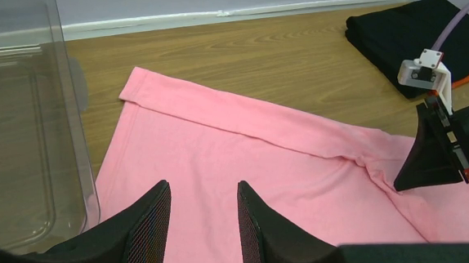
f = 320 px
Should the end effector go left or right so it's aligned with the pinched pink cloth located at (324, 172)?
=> right
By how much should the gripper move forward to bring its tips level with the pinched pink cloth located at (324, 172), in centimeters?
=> 19
